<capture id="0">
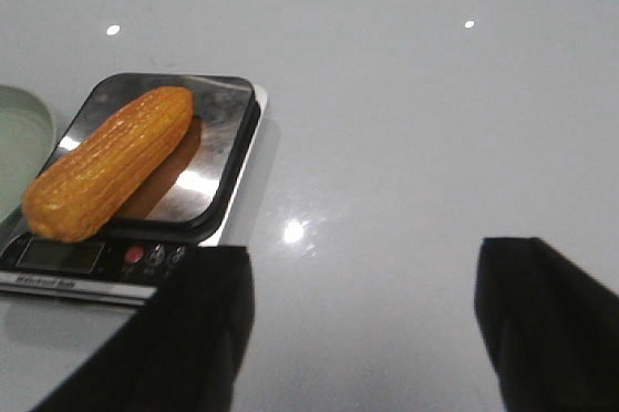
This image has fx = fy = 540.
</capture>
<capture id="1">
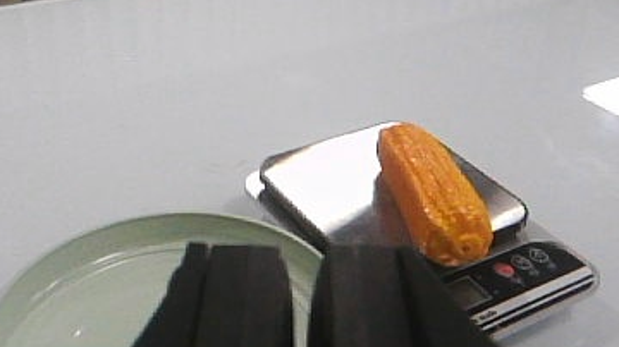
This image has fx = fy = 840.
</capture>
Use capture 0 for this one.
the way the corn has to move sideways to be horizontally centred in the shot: right.
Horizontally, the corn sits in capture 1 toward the right.
